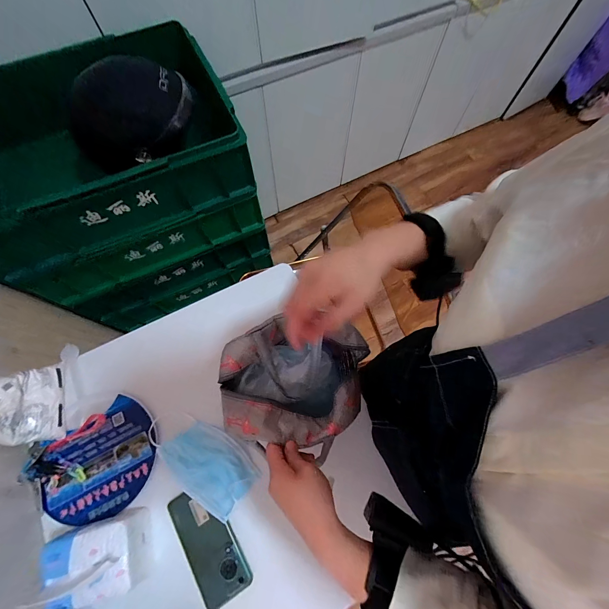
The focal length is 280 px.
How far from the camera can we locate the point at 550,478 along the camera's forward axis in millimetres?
169

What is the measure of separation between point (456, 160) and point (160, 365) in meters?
1.860

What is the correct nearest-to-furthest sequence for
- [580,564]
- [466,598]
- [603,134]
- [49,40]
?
1. [580,564]
2. [603,134]
3. [466,598]
4. [49,40]

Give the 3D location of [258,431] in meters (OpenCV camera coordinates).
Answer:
(-0.059, 0.164, 0.366)

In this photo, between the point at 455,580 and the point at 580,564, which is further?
the point at 455,580

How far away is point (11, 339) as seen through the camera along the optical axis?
0.576 metres

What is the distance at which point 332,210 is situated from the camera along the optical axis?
5.109 feet

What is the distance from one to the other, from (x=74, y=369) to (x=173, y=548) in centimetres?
37.3

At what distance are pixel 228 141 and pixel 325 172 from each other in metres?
1.219

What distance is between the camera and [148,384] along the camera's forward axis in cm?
54.9

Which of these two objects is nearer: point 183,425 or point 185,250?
point 183,425

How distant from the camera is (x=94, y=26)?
2.122 ft

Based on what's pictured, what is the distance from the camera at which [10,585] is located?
0.403 metres

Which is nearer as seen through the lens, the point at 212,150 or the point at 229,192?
the point at 212,150

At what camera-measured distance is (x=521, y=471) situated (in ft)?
0.597

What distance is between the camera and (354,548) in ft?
0.953

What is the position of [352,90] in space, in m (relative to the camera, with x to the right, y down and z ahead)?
(0.196, -0.870, 1.151)

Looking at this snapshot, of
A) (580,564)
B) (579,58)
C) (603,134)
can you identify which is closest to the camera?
(580,564)

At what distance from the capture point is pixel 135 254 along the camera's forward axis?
703 mm

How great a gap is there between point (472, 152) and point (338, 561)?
2078 mm

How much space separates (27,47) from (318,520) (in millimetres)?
1151

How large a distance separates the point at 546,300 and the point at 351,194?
1.534m

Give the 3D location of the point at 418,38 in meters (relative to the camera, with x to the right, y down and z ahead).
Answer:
(0.429, -1.001, 1.066)
